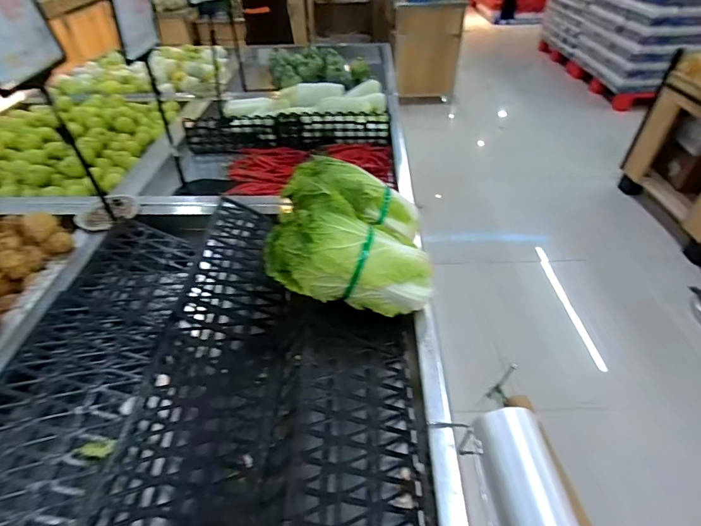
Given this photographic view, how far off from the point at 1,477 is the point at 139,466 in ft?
0.568

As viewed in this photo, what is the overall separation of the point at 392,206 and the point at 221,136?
0.872m

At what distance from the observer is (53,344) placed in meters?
0.683

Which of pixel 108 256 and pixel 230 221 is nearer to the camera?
pixel 108 256

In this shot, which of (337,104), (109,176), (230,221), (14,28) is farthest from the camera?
(337,104)

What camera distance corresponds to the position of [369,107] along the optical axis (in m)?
1.470

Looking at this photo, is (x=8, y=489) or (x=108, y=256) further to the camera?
(x=108, y=256)

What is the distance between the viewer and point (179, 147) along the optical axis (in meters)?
1.390

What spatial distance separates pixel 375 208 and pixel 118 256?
58.0 cm

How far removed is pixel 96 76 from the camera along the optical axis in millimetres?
1865

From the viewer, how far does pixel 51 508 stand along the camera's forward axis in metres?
0.557

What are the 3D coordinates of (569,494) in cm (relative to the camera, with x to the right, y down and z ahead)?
(33.1, 35.0, 59.6)

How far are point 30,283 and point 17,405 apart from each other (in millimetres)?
354

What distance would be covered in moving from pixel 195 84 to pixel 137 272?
1296 millimetres

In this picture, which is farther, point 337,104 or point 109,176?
point 337,104

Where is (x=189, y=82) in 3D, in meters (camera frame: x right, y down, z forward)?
(-0.749, -0.837, 1.827)

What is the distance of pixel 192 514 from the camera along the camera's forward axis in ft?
1.790

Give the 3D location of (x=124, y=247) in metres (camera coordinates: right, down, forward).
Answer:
(-0.512, -0.035, 0.893)

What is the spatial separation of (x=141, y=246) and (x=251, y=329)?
0.360 m

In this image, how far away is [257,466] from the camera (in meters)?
0.601

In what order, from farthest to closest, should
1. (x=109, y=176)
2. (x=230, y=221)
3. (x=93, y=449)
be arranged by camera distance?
(x=109, y=176) → (x=230, y=221) → (x=93, y=449)

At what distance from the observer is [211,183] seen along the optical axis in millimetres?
1233

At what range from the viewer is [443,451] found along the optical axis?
22.44 inches
